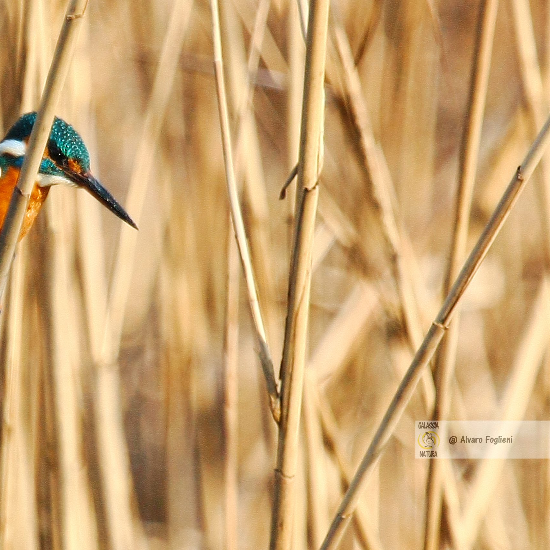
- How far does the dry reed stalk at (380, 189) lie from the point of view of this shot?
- 59.0 cm.
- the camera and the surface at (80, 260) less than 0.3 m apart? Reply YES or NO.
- NO.
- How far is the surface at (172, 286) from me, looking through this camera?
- 78.9 cm.
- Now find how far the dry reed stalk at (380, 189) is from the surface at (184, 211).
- 21.3 cm.
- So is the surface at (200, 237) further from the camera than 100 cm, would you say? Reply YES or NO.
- NO.
